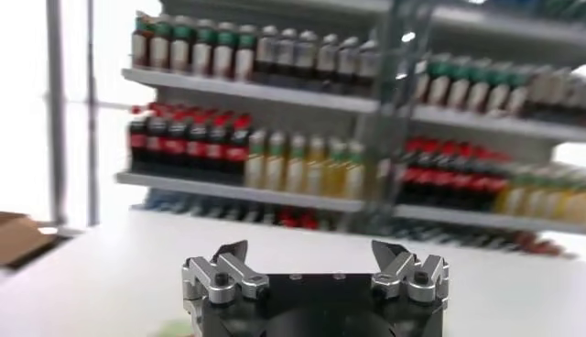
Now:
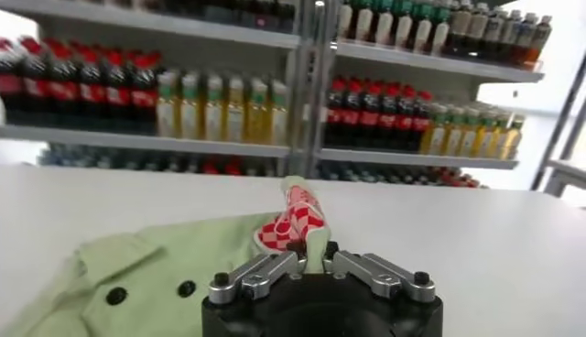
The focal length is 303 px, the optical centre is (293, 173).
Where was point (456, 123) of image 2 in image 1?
[536, 185]
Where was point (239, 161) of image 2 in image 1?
[313, 213]
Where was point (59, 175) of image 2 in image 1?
[193, 223]
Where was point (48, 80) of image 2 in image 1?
[164, 137]
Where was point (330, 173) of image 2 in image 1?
[401, 229]
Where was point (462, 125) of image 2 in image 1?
[544, 187]
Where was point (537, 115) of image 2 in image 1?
out of view
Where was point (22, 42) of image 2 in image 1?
[150, 107]
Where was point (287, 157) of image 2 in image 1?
[360, 212]
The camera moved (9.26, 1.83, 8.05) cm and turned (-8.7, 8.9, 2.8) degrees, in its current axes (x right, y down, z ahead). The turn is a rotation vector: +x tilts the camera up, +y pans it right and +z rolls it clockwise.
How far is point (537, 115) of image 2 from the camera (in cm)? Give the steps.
Match in image 1: out of view, so can't triangulate
Depth by eye ≈ 200.2 cm
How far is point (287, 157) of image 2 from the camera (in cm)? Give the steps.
Match in image 1: (360, 212)
Lens distortion: small
With the camera's turn undone = (360, 212) rotated by (8.7, -8.9, -2.8) degrees = (312, 163)
Disparity in x = 312 - 287 = 25 px
Pixels from centre = 312 - 293 = 19 px
Depth = (focal length * move right - pixels from centre * move ahead) / disparity = (303 * 9.26 - 19 * 8.05) / 25 = (2805.78 - 152.95) / 25 = 2652.83 / 25 = 106.1 cm
